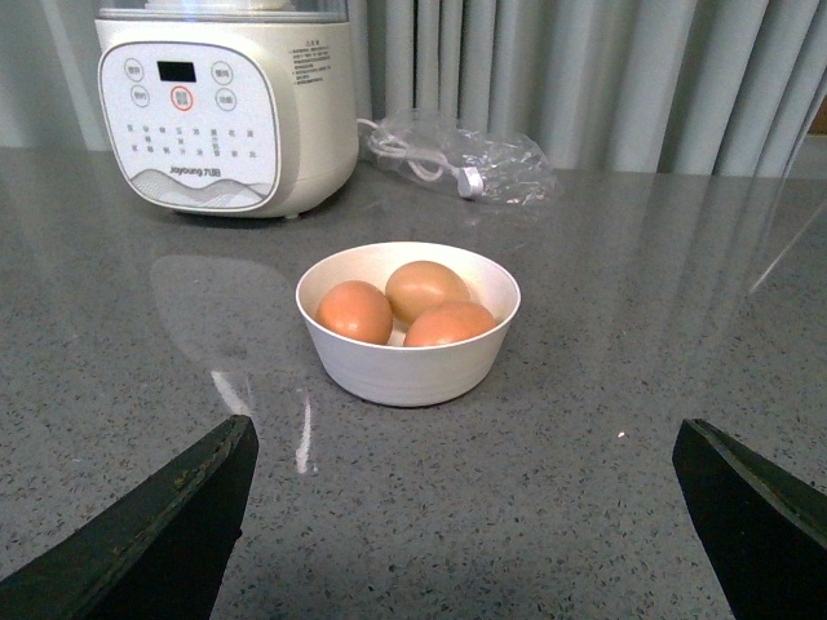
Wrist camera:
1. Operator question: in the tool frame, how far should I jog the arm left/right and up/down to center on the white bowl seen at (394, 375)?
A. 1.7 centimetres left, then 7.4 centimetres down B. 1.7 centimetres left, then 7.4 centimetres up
A.
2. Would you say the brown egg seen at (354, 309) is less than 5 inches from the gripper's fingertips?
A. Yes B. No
B.
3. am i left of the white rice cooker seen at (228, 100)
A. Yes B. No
B.
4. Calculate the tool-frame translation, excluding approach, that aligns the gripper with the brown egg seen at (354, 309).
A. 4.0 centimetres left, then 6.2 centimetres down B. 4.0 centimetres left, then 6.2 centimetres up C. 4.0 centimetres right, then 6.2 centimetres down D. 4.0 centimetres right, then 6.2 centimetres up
A.
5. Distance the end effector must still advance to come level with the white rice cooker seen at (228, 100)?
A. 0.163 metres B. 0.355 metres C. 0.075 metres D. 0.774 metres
B.
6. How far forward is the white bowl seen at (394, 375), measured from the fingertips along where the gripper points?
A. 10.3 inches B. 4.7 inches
B.
